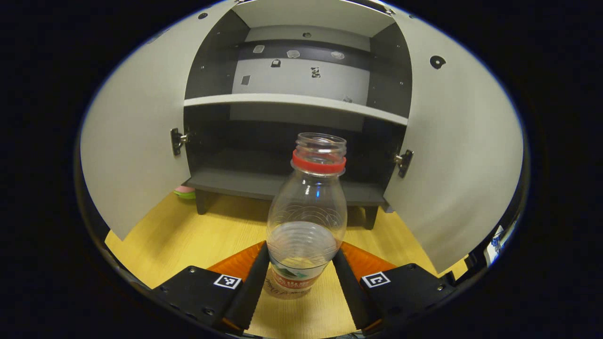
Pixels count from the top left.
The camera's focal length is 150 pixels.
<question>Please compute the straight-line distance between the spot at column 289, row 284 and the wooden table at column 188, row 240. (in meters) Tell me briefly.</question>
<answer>They're about 0.286 m apart.</answer>
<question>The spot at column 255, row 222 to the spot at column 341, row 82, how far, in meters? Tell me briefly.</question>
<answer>Roughly 0.576 m in a straight line.</answer>
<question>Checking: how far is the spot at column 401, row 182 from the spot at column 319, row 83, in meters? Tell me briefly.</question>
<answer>About 0.440 m, straight-line.</answer>
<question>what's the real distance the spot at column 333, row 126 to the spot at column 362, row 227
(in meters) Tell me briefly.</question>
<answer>About 0.375 m.</answer>
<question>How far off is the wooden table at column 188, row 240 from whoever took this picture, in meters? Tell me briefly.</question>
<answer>Somewhere near 0.243 m.</answer>
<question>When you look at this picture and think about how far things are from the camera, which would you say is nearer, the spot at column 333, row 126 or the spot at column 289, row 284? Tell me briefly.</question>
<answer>The spot at column 289, row 284 is nearer.</answer>
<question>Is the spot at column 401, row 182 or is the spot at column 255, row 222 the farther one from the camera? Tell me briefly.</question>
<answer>I think the spot at column 255, row 222.</answer>
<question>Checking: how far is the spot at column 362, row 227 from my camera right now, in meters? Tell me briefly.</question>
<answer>Around 0.368 m.</answer>
